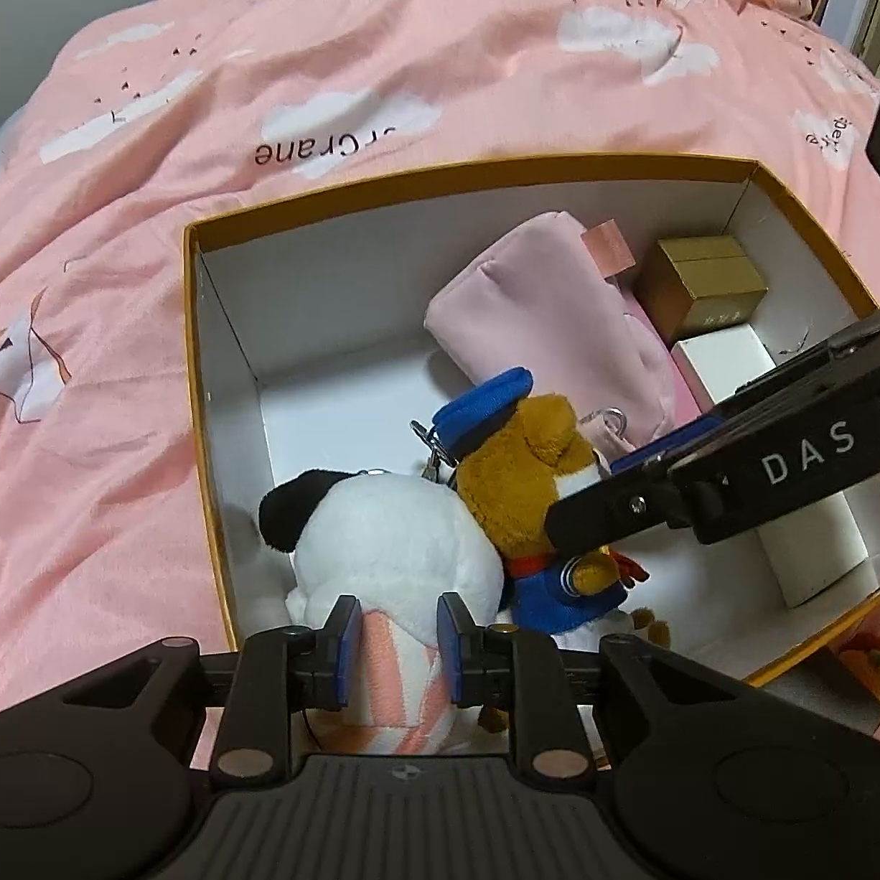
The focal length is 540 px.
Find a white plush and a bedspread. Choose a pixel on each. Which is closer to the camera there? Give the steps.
White plush: pixel (396, 543), depth ~ 16.6 cm
Bedspread: pixel (17, 516), depth ~ 21.7 cm
Comparison: 16.6 < 21.7
Closer: white plush
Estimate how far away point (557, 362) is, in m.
0.22
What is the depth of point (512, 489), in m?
0.18
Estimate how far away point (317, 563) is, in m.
0.17
